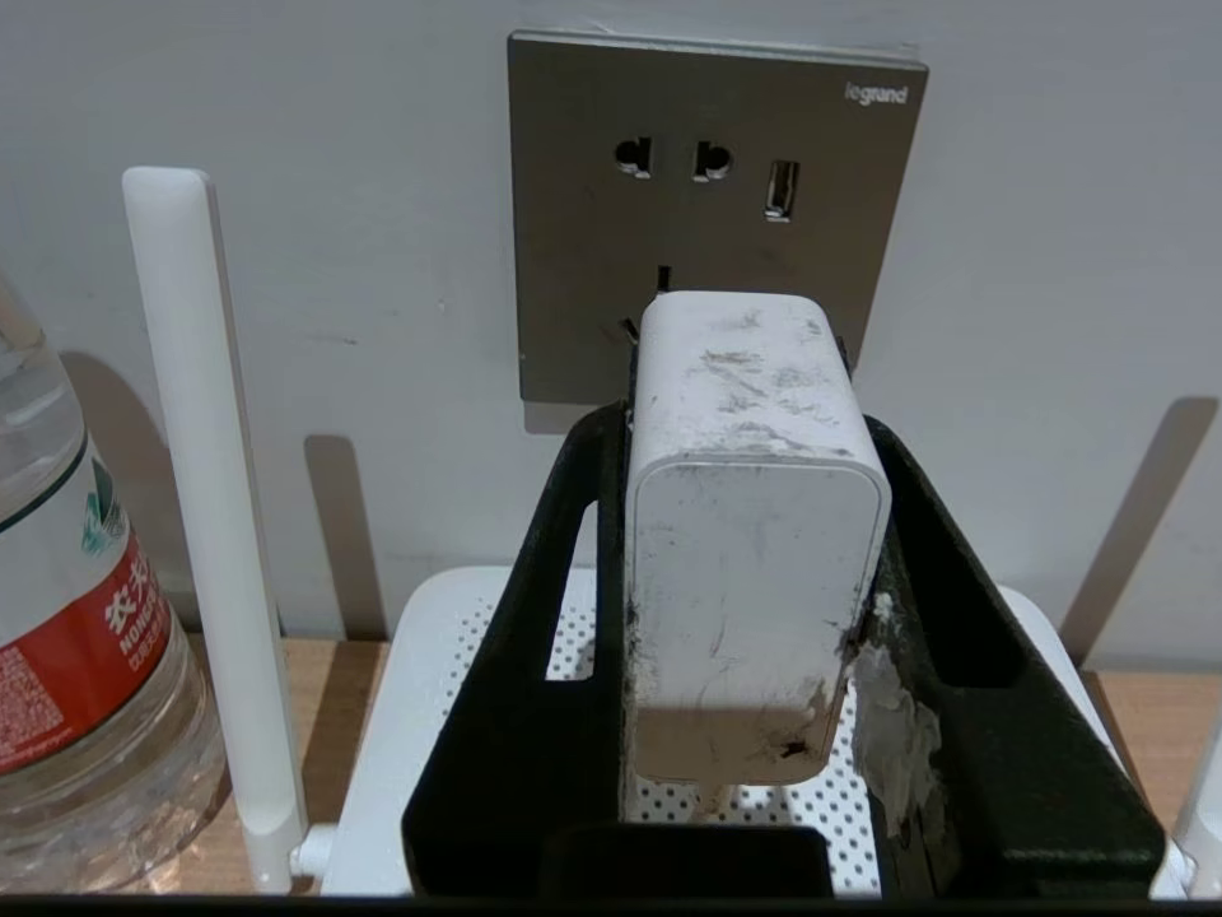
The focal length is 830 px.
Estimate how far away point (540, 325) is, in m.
0.205
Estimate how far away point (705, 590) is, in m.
0.102
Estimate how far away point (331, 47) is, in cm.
17.6
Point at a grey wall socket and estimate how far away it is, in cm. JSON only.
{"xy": [714, 190], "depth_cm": 18.4}
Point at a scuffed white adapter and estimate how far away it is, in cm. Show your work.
Position in the image: (754, 536)
Edges: (625, 537), (882, 544)
Size in pixels = sqrt((882 - 625)^2 + (544 - 537)^2) = 257 px
Real size ≈ 3.1 cm
Distance from the camera = focal length * real size / size in pixels = 830 * 3.1 / 257 = 10.0 cm
